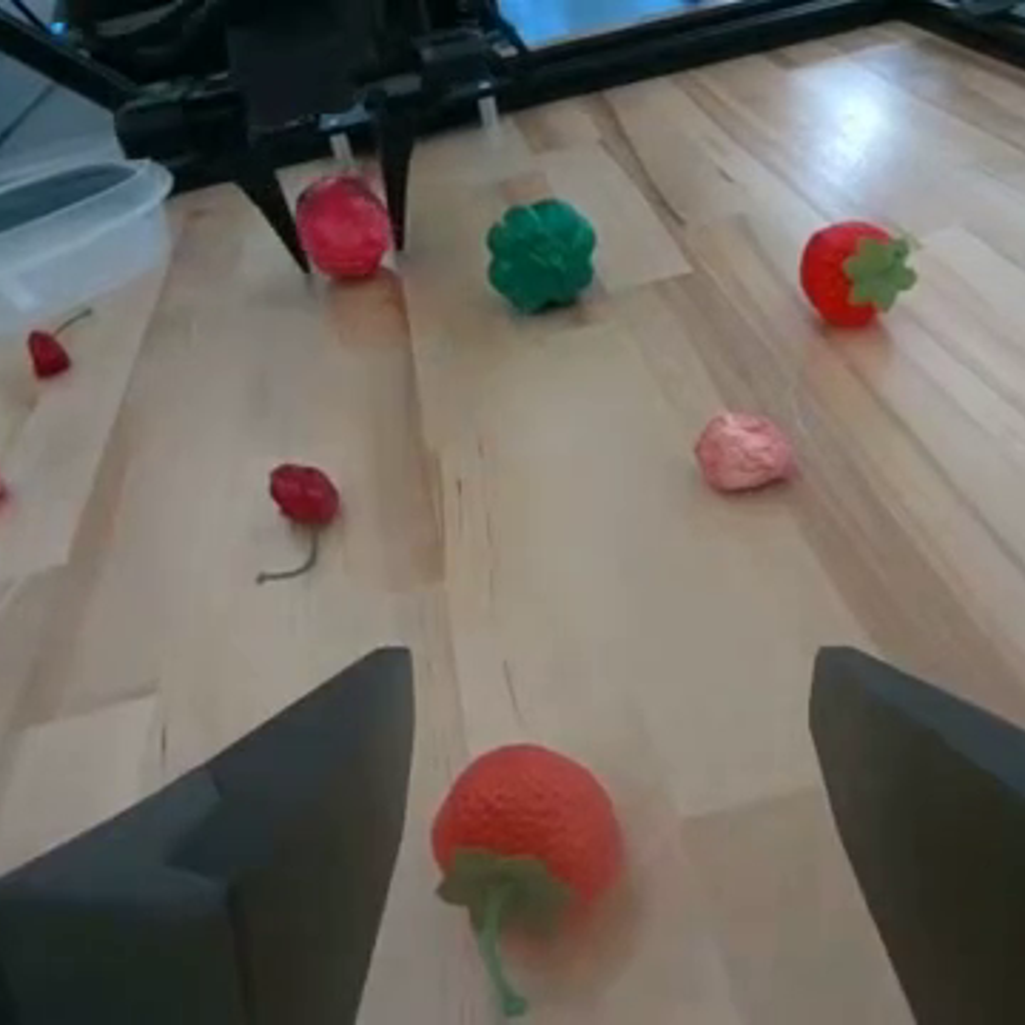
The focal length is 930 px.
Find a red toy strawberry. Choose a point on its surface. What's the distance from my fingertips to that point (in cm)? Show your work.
Where the fingertips would meet: at (626, 676), depth ≈ 10.9 cm
Red toy strawberry: at (852, 260), depth ≈ 34.4 cm
Forward = object depth − fingertip depth = 34.4 − 10.9 = 23.5 cm
Right of the fingertips ≈ 10.8 cm
Down from the fingertips ≈ -11.5 cm
Total distance = √(forward² + right² + down²) = √(23.5² + 10.8² + (-11.5)²) = 28.3 cm
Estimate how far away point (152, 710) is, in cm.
27.4
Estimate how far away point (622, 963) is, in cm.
19.3
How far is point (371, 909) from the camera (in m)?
0.087
